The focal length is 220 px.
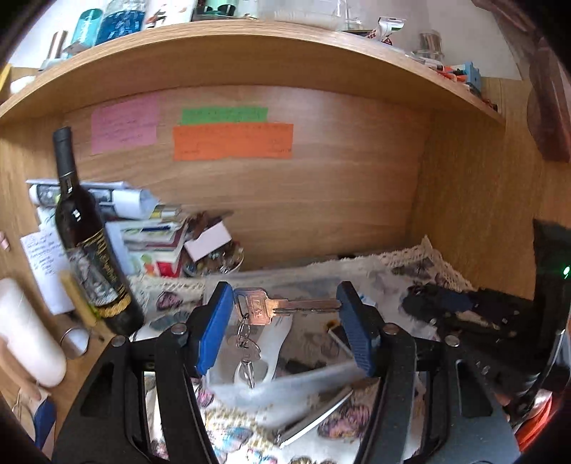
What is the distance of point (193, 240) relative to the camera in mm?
318

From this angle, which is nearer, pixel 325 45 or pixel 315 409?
pixel 325 45

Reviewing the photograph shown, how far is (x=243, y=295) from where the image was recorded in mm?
117

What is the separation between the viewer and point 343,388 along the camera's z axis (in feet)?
0.653

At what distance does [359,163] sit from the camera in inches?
15.87

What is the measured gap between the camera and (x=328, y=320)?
29.8 cm

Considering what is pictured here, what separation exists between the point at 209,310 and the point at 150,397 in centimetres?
20.7

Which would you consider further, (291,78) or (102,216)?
(291,78)

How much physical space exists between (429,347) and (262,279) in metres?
0.315

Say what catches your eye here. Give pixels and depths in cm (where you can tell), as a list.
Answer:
- clear plastic box (285, 385)
- brass key (282, 308): 11.6 cm
- white container (25, 339)
- silver tube (314, 421)

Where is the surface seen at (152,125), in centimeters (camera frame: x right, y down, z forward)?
(-22.1, -17.5, 28.4)

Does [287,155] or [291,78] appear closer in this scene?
[291,78]

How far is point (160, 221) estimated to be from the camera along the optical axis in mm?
280

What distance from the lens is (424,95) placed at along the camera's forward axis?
0.215m

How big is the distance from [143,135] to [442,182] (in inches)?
22.77

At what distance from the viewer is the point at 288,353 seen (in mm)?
246

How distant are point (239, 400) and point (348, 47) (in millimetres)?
348

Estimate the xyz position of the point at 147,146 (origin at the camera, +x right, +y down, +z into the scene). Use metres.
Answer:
(-0.235, -0.142, 0.299)
